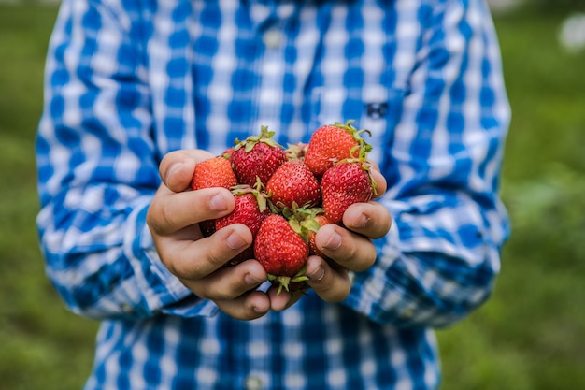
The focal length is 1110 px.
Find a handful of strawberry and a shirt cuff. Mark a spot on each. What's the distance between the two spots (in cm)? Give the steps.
Handful of strawberry: at (289, 194), depth ≈ 60.2 cm
Shirt cuff: at (159, 276), depth ≈ 65.0 cm
Gap across the image ≈ 9.0 cm
Depth gap = 65.0 - 60.2 = 4.8 cm
Distance = √(gap across the image² + depth gap²) = √(9.0² + 4.8²) = 10.2 cm
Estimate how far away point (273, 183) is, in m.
0.608
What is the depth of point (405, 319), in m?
0.692
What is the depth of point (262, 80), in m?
0.710
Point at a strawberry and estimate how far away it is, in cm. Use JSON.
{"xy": [210, 180], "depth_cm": 59.7}
